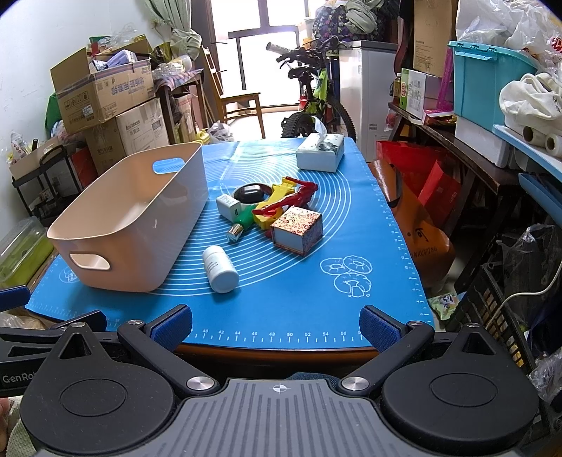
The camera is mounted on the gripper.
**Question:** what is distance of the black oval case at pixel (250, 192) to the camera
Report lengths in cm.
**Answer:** 46.4

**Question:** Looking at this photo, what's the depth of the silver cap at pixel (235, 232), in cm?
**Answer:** 38.7

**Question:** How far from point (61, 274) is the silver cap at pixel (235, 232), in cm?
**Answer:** 35.8

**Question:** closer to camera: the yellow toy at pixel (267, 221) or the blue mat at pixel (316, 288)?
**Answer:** blue mat

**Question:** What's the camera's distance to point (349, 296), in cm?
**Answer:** 30.1

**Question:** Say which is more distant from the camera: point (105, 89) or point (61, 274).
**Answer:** point (105, 89)

